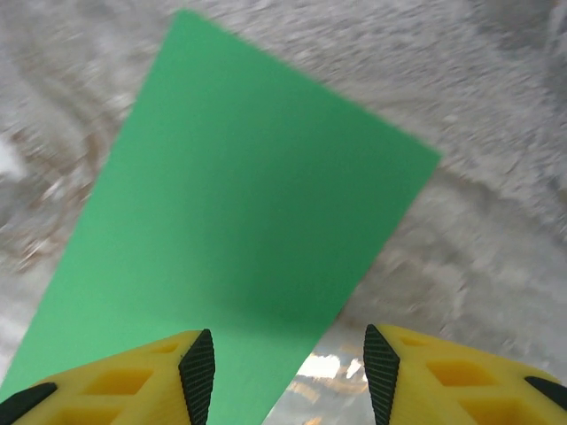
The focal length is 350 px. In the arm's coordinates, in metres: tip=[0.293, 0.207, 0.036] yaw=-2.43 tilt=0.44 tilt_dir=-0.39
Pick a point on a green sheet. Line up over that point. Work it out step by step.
Green sheet: pixel (251, 194)
Spot straight below the gripper: (302, 315)
Gap right in the picture ≈ -0.016 m
Gap up in the picture ≈ 0.041 m
Picture right, in the arm's axes = (cos(yaw), sin(yaw)) = (cos(-2.43), sin(-2.43)) = (-0.757, -0.653)
Picture up, in the arm's axes = (-sin(yaw), cos(yaw)) = (0.653, -0.757)
Move = gap right * picture right + gap up * picture up = -0.016 * (-0.757, -0.653) + 0.041 * (0.653, -0.757) = (0.039, -0.021) m
Target = tip + move = (0.293, 0.207) + (0.039, -0.021) = (0.332, 0.186) m
Distance to move = sqrt(0.039^2 + (-0.021)^2) = 0.044 m
Lined up to begin with (within 0.02 m)? 0.044 >= 0.02, so no
